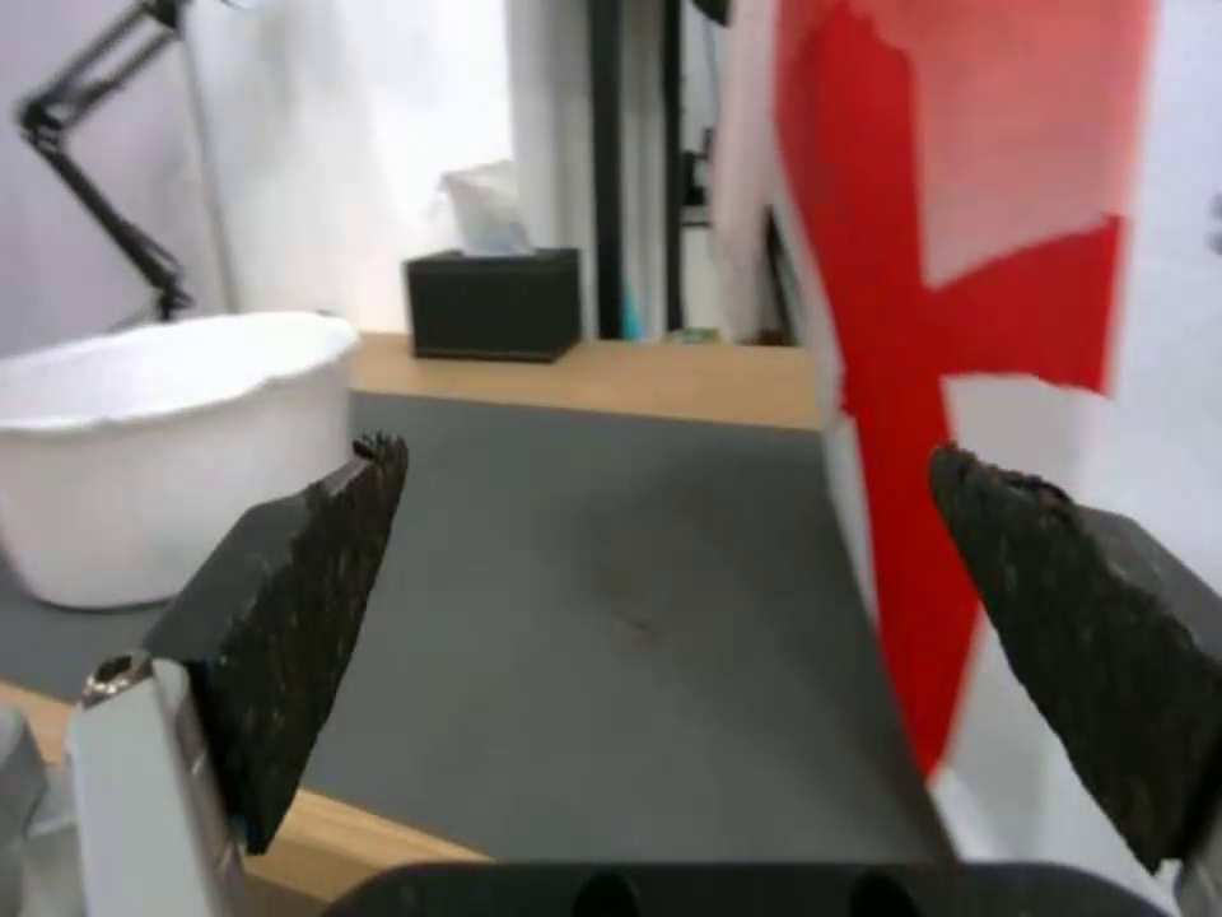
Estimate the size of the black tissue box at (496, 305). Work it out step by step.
True size: about 21.8 cm
Opposite edges: (410, 308), (579, 304)
Size in the image = sqrt((579 - 410)^2 + (308 - 304)^2) = 169 px
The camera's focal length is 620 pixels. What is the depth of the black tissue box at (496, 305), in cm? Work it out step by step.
Depth = focal length * true size / size in the image = 620 * 21.8 / 169 = 80.0 cm
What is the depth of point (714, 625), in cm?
33.0
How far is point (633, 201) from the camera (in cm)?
132.7
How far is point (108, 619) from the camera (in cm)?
35.6
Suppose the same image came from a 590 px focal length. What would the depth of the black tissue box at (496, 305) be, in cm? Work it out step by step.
Depth = focal length * true size / size in the image = 590 * 21.8 / 169 = 76.1 cm
